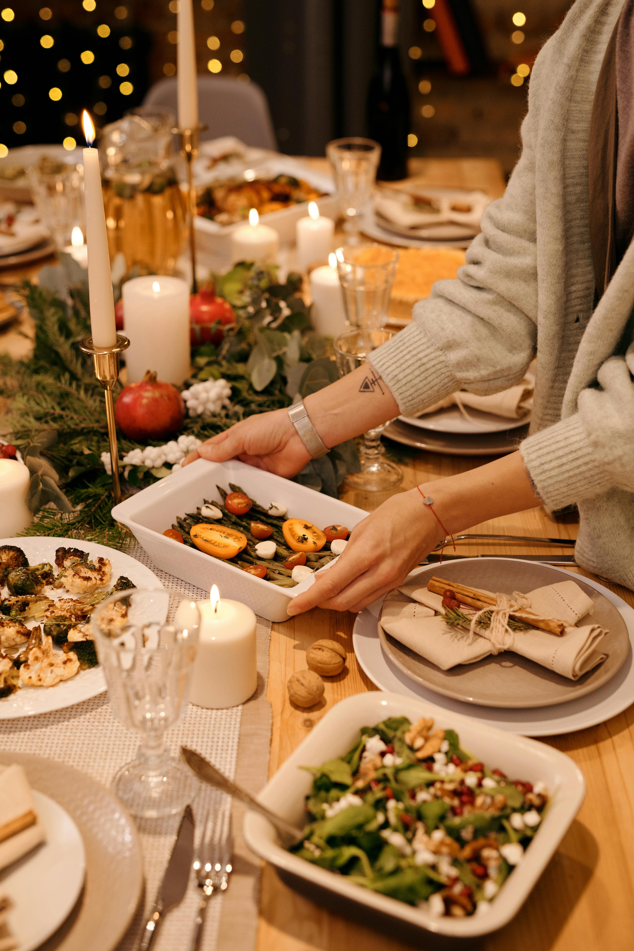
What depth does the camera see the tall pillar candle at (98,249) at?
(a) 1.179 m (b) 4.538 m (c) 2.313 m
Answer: a
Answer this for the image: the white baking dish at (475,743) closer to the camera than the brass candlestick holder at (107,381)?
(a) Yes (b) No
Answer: a
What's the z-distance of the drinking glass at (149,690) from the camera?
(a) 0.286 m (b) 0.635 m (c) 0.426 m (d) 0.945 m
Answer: d
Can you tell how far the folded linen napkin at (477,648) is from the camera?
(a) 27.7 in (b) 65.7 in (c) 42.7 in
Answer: c
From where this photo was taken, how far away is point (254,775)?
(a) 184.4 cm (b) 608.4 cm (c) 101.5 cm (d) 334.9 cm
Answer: c
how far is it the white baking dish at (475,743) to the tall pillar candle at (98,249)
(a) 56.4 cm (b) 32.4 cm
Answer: a
